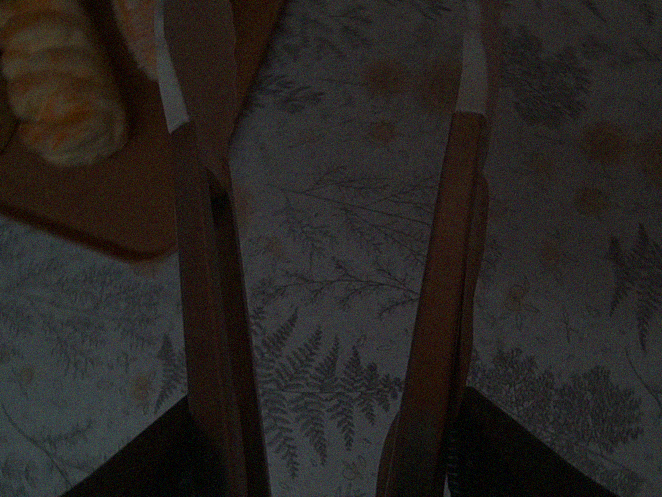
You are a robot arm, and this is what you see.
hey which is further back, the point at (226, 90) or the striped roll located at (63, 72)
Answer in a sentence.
In this photo, of the point at (226, 90) and the striped roll located at (63, 72), the more distant one is the striped roll located at (63, 72).
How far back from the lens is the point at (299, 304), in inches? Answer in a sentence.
From where the picture was taken, the point at (299, 304) is about 11.5 inches away.
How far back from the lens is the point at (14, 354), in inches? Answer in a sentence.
Seen from the camera, the point at (14, 354) lies at a depth of 11.6 inches.
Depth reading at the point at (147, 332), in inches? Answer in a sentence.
The photo places the point at (147, 332) at a depth of 11.6 inches.
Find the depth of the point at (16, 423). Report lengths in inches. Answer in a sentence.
The distance between the lens and the point at (16, 423) is 11.4 inches.
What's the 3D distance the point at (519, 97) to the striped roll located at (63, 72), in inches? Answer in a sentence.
The distance separating the point at (519, 97) and the striped roll located at (63, 72) is roughly 11.1 inches.
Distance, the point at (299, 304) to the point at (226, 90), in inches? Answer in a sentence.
The actual distance between the point at (299, 304) and the point at (226, 90) is close to 7.3 inches.
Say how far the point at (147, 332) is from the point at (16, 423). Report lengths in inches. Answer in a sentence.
The distance from the point at (147, 332) to the point at (16, 423) is 4.1 inches.
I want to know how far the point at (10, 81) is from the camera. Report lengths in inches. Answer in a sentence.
Seen from the camera, the point at (10, 81) lies at a depth of 10.8 inches.
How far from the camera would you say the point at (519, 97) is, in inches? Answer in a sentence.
In camera coordinates, the point at (519, 97) has a depth of 12.0 inches.
